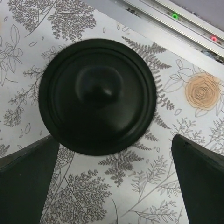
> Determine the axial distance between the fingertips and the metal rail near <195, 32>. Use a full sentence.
Looking down the gripper's axis, the fingertips are behind the metal rail near <195, 32> by 150 millimeters.
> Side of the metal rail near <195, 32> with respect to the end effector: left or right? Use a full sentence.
From the hand's current position, the metal rail near <195, 32> is to the right.
